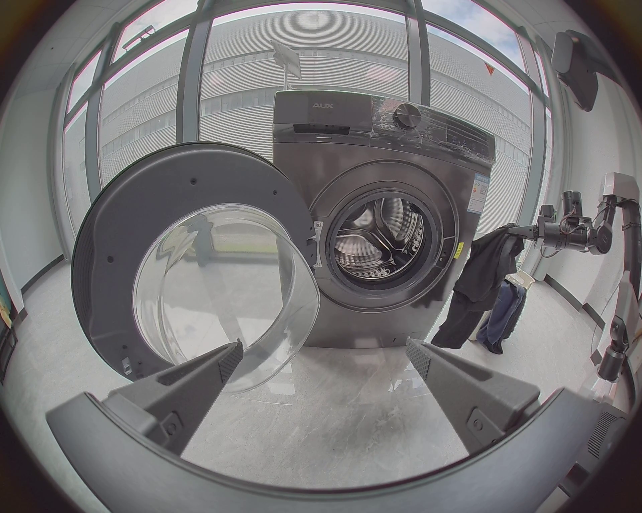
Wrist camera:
Input: Please tell me the depth of the point at <179, 199> as seen from the camera.
Output: 16.2cm
Input: How far does the point at <187, 211> lie from the point of view of this shot?
Output: 17.5cm
Input: What depth does the camera see the point at <319, 236> at?
Output: 45.1cm
Input: Distance of the point at <455, 121> from the lens?
Output: 28.6cm
Input: Which is nearest the camera out of the point at <303, 113> and the point at <401, 190>?
Output: the point at <303, 113>
Input: Is it more than 28cm from the camera to the point at <282, 373>?
Output: yes
